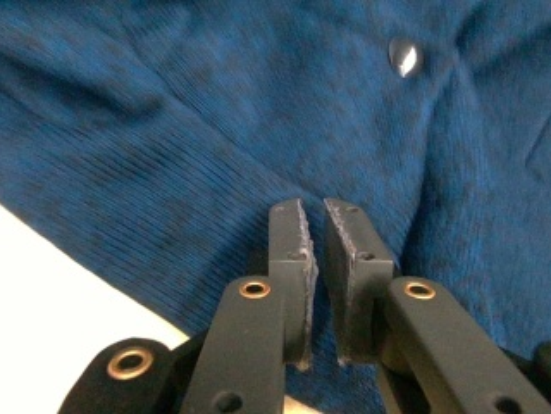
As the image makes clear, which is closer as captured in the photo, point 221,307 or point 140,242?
point 221,307

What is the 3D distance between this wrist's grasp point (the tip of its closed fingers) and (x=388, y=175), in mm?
28

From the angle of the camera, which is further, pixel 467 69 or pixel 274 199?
pixel 467 69

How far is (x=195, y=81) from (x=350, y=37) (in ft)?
0.172

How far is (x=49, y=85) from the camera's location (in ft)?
0.326

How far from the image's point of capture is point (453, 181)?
0.356ft

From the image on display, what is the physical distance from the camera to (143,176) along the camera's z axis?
9.8 centimetres

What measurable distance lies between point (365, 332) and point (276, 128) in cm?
6.2

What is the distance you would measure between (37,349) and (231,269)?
61 mm

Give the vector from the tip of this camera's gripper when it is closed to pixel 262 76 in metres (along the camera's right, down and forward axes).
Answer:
(-0.015, -0.047, 0.001)

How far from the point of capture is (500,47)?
13.3 cm

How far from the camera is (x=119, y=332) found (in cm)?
10.8

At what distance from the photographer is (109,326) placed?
0.109 m

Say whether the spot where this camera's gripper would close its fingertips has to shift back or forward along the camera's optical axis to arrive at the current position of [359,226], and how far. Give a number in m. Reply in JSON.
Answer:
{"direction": "back", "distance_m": 0.027}

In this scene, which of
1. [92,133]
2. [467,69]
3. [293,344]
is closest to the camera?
[293,344]

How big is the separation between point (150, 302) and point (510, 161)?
12.5cm

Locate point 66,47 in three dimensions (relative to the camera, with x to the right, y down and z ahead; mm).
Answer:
(-54, -41, 97)

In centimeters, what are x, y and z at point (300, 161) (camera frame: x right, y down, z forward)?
(0.7, -1.3, 10.7)

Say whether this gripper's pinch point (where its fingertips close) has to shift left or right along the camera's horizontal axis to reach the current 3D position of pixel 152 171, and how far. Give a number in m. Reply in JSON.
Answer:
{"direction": "left", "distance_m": 0.043}

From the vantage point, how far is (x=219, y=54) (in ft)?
0.367

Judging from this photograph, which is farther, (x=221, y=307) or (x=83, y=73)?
(x=83, y=73)

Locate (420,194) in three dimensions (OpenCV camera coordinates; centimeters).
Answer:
(4.3, -0.4, 11.1)

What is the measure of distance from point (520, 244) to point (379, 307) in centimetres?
7.4

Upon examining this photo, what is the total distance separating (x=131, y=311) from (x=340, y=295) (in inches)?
2.08

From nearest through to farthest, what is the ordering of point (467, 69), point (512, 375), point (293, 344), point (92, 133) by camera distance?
point (512, 375) < point (293, 344) < point (92, 133) < point (467, 69)

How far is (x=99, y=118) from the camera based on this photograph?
100 millimetres

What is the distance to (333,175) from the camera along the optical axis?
4.18 inches
